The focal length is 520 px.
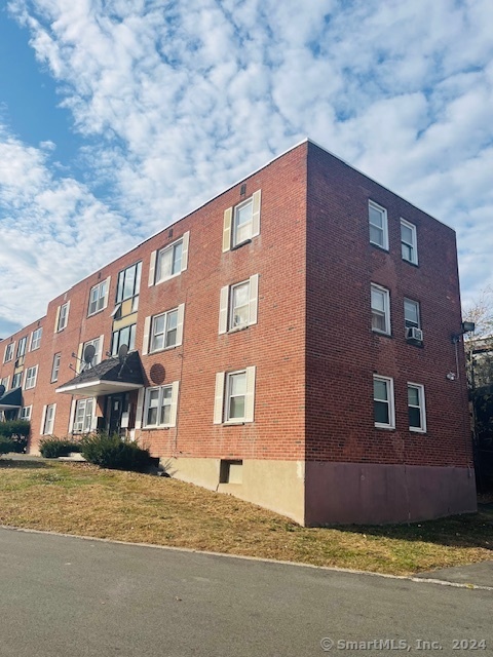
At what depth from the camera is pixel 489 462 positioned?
2022 cm

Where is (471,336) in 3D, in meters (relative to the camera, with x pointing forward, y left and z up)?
(23.67, -10.27, -0.35)

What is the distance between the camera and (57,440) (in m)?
22.5

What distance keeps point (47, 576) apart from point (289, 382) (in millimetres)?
7565

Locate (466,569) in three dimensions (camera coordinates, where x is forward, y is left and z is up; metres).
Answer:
(9.03, -3.83, -4.19)

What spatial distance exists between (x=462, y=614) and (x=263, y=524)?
5.55 m

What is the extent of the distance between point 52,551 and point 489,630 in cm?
619

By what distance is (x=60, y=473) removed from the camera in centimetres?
1605

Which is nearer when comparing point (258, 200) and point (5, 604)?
point (5, 604)

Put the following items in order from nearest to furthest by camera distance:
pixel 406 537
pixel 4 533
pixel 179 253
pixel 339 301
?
1. pixel 4 533
2. pixel 406 537
3. pixel 339 301
4. pixel 179 253

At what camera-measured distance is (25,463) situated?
19.0m

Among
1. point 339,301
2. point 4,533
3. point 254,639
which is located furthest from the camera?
point 339,301

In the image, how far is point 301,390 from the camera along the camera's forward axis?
12680 mm

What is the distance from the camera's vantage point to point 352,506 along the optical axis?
12.7 meters

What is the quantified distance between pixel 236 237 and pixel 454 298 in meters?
8.13

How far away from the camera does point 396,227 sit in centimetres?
1722

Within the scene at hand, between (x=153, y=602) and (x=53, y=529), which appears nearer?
(x=153, y=602)

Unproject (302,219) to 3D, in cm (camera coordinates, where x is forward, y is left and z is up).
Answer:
(1434, -154, 302)

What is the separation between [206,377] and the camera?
1623cm

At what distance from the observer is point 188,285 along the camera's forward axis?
18.6 meters

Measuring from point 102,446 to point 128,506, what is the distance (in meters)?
6.44

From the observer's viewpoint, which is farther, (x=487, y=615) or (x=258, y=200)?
(x=258, y=200)

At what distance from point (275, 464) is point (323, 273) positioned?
5224 mm
